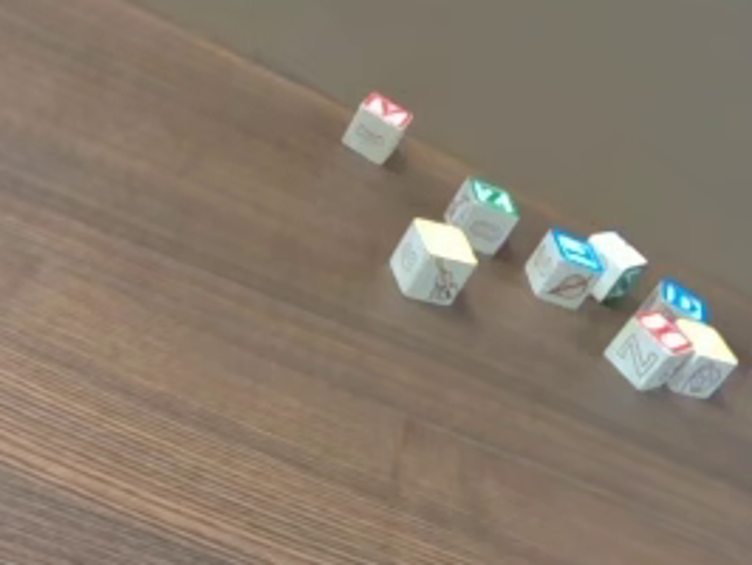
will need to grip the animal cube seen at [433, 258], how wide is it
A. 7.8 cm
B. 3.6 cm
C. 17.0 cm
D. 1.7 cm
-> B.
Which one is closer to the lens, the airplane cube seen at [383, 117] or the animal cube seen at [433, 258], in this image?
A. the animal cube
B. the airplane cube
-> A.
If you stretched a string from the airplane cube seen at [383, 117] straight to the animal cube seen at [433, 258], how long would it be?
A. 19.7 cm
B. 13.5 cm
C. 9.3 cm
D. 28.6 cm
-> B.
